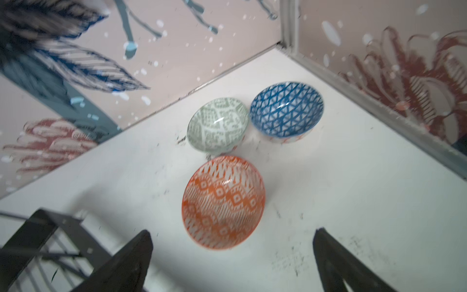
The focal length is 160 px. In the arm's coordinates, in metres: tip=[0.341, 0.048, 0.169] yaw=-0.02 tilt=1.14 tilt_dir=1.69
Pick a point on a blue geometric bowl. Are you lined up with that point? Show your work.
Blue geometric bowl: at (286, 110)
Where the gripper would land, going straight down: (264, 260)
Error right in the image ≈ 0.073 m
Error up in the image ≈ 0.225 m
Image right, in the arm's axes = (cos(yaw), sin(yaw)) = (cos(-0.02), sin(-0.02)) = (1.000, -0.020)
Image up, in the arm's axes = (-sin(yaw), cos(yaw)) = (0.020, 1.000)
Move = error right * image right + error up * image up = 0.073 * (1.000, -0.020) + 0.225 * (0.020, 1.000) = (0.077, 0.224) m
New position = tip + move = (0.341, 0.048) + (0.077, 0.224) = (0.418, 0.272) m
Distance to move = sqrt(0.077^2 + 0.224^2) = 0.237 m
Lined up (within 0.02 m)? 0.237 >= 0.02, so no
